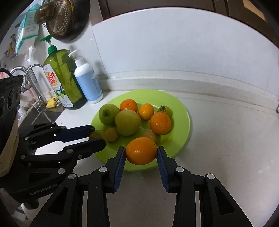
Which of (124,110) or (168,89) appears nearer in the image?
(124,110)

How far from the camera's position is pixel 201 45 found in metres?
0.189

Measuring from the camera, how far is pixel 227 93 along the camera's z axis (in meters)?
0.237

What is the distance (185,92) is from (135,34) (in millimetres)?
216

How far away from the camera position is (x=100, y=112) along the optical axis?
21.9cm

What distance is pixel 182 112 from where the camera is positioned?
0.216 meters

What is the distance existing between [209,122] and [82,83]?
34.7cm

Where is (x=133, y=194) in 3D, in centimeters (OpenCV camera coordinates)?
(-1.1, 11.8, 13.9)

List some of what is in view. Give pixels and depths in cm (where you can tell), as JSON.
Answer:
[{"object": "white-and-blue pump bottle", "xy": [87, 82], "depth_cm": 27.3}, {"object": "faucet", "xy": [35, 89]}, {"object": "lime green plate", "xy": [181, 112], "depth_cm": 21.6}, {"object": "green dish soap bottle", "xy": [60, 78], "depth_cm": 24.2}]

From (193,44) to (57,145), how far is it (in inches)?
17.97

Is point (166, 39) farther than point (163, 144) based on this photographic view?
Yes

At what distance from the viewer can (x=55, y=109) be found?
425 mm

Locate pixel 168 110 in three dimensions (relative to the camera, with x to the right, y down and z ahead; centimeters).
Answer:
(5.5, -1.7, 21.1)

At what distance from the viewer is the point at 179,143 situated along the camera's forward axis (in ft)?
0.555

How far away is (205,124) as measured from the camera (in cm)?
20.6

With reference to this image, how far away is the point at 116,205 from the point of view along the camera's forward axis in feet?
0.418

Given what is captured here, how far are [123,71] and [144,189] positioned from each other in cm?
32.2

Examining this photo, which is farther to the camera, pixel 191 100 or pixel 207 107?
pixel 191 100
